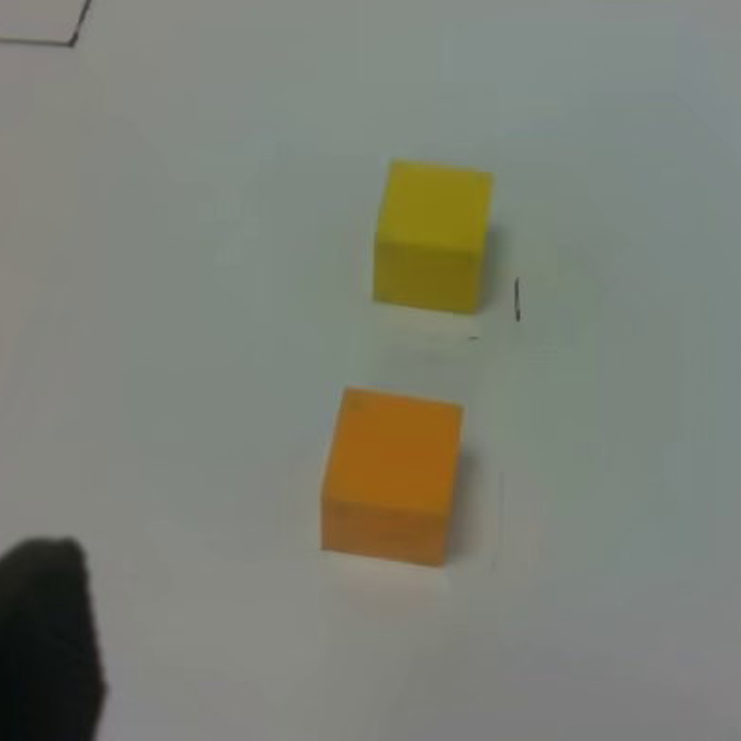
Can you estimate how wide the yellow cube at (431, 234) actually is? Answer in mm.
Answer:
40mm
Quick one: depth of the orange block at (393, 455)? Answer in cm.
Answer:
37cm
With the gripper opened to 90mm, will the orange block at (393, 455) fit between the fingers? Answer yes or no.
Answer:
yes
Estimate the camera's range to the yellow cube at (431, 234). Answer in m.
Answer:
0.42m
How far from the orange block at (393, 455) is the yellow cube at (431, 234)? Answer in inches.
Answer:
4in
